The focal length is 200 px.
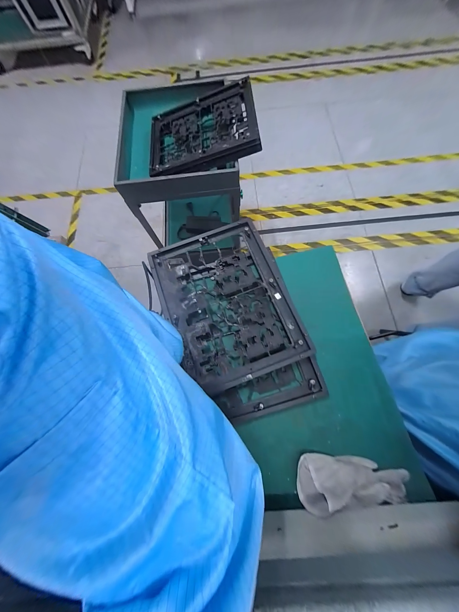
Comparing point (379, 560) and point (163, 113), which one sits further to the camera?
point (163, 113)

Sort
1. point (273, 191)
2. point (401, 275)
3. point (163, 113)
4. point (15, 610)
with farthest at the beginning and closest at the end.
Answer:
point (273, 191)
point (401, 275)
point (163, 113)
point (15, 610)

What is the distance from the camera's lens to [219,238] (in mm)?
475

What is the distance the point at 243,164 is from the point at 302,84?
0.98 meters

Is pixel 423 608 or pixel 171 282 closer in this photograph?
pixel 423 608

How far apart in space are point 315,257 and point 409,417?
36.9 centimetres

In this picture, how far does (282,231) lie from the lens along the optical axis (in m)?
1.23

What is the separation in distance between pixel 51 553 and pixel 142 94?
1119mm

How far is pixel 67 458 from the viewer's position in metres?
0.10

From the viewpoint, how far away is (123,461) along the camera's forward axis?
0.376 ft

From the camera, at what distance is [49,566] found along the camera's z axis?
104 mm

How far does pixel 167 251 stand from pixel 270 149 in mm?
1694

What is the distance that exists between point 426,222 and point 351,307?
135.0 cm

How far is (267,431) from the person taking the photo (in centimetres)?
38.2

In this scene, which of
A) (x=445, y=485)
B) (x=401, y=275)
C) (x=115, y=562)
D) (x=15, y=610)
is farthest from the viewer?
(x=401, y=275)

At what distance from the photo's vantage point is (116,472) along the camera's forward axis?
0.11 meters

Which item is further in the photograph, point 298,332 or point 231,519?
point 298,332

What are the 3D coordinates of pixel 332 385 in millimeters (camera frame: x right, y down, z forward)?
(210, 161, 399)

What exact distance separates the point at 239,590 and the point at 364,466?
32.4 cm

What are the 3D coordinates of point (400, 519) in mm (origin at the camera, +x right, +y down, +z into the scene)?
(263, 330, 303)

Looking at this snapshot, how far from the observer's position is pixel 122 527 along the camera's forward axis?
11.6 centimetres

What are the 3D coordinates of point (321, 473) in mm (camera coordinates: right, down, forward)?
(162, 294, 344)

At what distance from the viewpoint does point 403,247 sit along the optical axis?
3.822 ft
